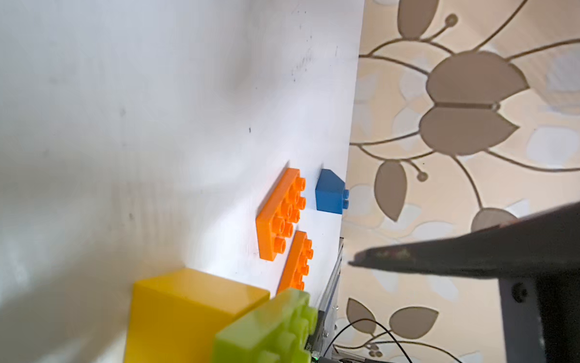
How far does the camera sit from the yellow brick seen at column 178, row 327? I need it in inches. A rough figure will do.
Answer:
About 4 inches.
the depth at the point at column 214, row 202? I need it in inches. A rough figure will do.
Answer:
About 6 inches.
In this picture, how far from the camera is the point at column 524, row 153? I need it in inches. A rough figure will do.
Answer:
About 22 inches.
